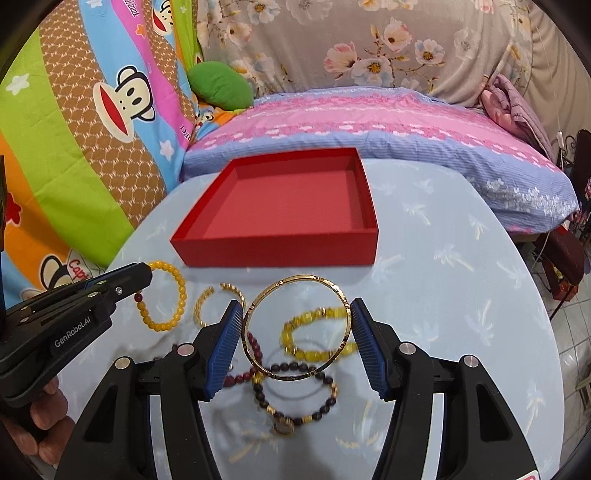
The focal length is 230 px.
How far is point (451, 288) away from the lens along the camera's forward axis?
0.202 m

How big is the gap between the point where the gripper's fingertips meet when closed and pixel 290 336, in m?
0.083

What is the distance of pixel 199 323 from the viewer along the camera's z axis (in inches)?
8.71

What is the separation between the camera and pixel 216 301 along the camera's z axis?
24.0 cm

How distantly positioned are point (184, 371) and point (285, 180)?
383 mm

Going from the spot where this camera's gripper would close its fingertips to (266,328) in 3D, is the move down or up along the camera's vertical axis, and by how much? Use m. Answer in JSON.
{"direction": "down", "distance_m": 0.041}

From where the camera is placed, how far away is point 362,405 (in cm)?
14.5

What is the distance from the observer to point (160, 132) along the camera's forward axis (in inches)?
18.17

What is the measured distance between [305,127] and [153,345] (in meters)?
0.584

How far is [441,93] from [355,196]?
1.105 meters

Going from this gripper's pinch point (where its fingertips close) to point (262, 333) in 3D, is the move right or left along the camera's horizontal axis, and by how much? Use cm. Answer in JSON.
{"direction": "left", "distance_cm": 3.4}

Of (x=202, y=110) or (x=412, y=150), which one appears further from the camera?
(x=202, y=110)

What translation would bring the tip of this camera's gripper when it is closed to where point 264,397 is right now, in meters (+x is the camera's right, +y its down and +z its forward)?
(-0.028, 0.087, 0.030)

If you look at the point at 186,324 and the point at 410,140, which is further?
the point at 410,140

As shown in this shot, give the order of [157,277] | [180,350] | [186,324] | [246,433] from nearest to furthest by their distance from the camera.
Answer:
[180,350] → [246,433] → [186,324] → [157,277]

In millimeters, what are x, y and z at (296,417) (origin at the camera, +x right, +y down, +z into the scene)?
(0, 134, 146)

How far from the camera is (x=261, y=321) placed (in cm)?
21.6

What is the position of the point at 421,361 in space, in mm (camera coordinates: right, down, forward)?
(43, 39, 63)

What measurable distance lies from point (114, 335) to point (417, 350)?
33.1 cm

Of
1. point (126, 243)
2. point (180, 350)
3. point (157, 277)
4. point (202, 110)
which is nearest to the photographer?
point (180, 350)

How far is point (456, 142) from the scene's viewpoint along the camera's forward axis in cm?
41.8

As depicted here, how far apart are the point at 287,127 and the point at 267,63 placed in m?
0.737

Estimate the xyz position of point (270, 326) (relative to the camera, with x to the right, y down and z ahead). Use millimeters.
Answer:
(-25, 75, 211)

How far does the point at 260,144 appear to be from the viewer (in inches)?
19.93

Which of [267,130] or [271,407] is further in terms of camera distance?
[267,130]

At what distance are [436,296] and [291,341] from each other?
0.152 metres

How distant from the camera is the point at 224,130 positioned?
2.187 feet
